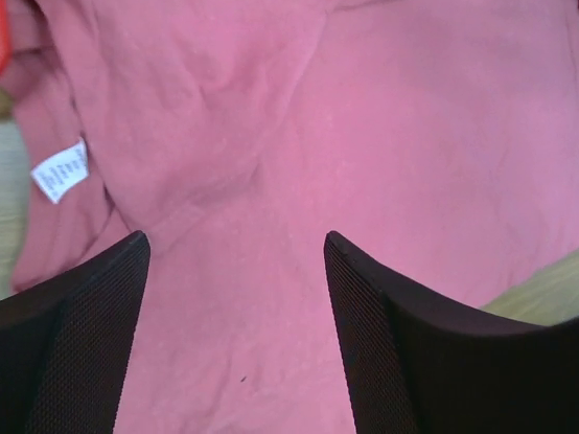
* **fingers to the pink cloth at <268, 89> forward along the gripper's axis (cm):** 16.9
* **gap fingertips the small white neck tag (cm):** 14.4
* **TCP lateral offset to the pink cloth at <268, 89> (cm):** right 1.9
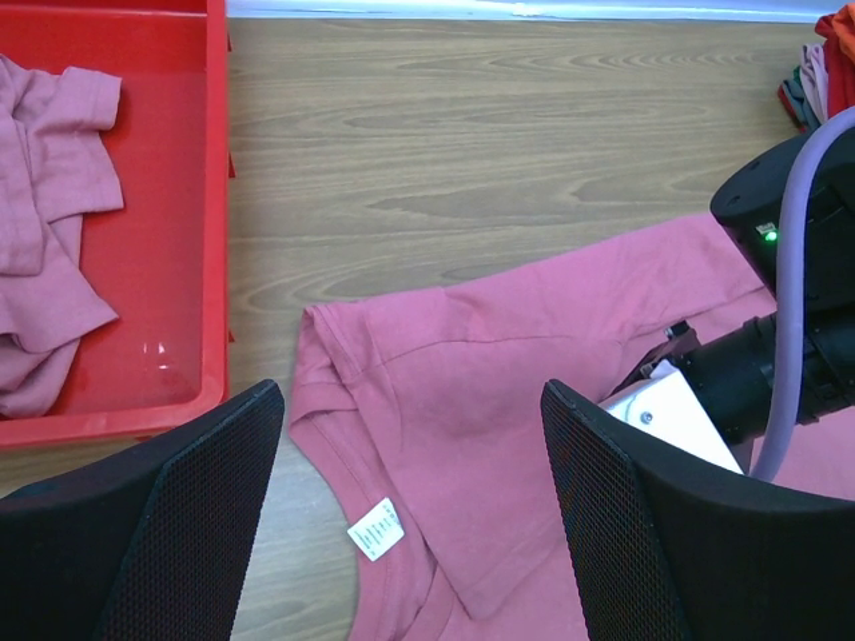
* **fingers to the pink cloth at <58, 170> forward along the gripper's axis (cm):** 25.9
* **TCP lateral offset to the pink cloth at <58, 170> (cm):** left 27.4
